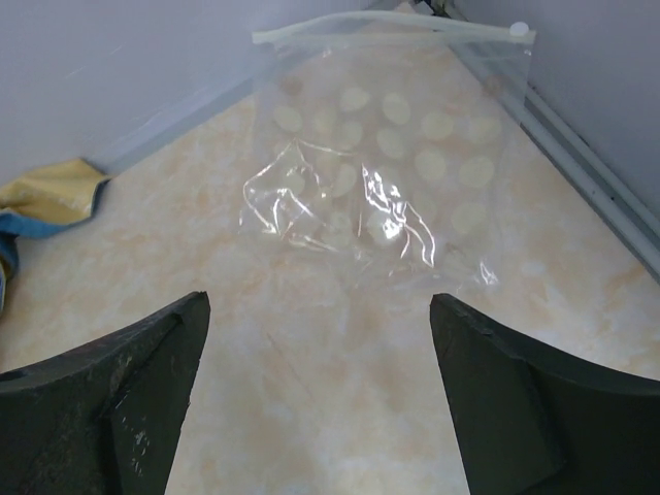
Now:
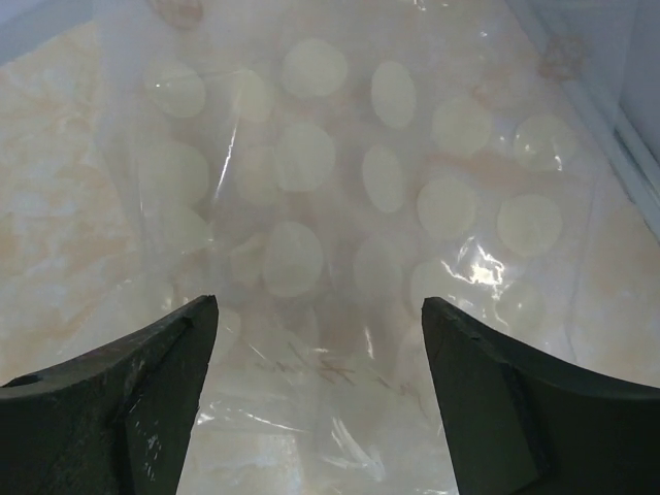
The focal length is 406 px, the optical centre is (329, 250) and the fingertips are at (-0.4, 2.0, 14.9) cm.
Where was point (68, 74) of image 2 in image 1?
[237, 120]
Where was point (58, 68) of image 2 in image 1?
[233, 118]
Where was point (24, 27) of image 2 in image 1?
[219, 103]
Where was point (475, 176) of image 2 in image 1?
[446, 149]
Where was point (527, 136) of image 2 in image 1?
[475, 127]
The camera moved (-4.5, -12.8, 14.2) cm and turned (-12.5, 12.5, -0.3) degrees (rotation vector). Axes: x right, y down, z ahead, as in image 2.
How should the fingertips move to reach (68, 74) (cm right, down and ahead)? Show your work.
Match in image 1: (237, 120)
Lens distortion: small
With the camera's turn undone = (237, 120) rotated by (12.5, -12.5, 0.3) degrees = (122, -5)
Parallax in y = -5 - 74 = -79 px
Pixels from centre = -5 - 250 = -255 px
Depth = (focal length * move down - pixels from centre * move ahead) / parallax = (406 * (-12.8) - (-255) * 14.2) / (-79) = (-5196.8 - (-3621)) / (-79) = -1575.8 / (-79) = 19.9 cm
Right of the camera: about -13.0 cm
Down from the camera: about -8.8 cm
Offset = (right, down, depth) - fingertips = (-13.0, -8.8, 19.9) - (-0.4, 2.0, 14.9) = (-12.6, -10.8, 5.0) cm
Between the fingers? no
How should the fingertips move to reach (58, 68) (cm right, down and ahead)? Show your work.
Match in image 1: (233, 118)
Lens distortion: small
With the camera's turn undone = (233, 118) rotated by (12.5, -12.5, 0.3) degrees = (116, -8)
Parallax in y = -8 - 68 = -76 px
Pixels from centre = -8 - 250 = -258 px
Depth = (focal length * move down - pixels from centre * move ahead) / parallax = (406 * (-12.8) - (-258) * 14.2) / (-76) = (-5196.8 - (-3663.6)) / (-76) = -1533.2 / (-76) = 20.2 cm
Right of the camera: about -13.7 cm
Down from the camera: about -9.3 cm
Offset = (right, down, depth) - fingertips = (-13.7, -9.3, 20.2) - (-0.4, 2.0, 14.9) = (-13.3, -11.3, 5.3) cm
Between the fingers? no
